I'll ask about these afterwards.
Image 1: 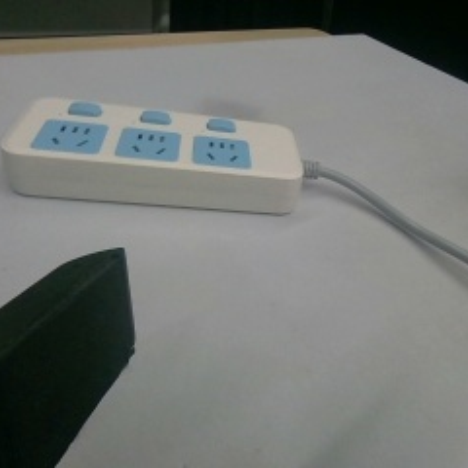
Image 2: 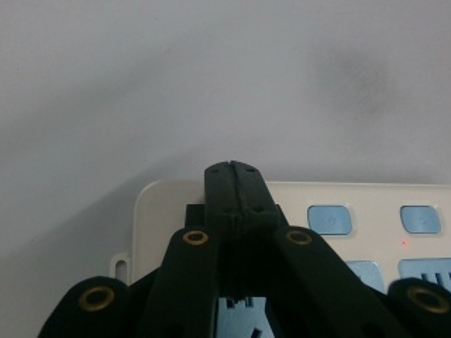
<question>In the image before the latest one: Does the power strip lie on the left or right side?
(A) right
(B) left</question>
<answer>(B)</answer>
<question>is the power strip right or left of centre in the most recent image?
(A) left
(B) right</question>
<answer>(B)</answer>
